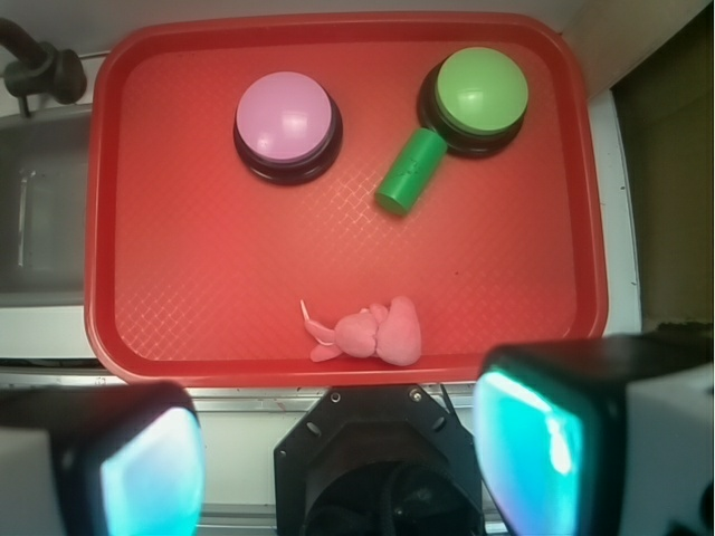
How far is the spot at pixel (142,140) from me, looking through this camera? 30.3 cm
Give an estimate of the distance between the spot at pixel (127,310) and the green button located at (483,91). 32.7 cm
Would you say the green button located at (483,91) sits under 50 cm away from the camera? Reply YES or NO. YES
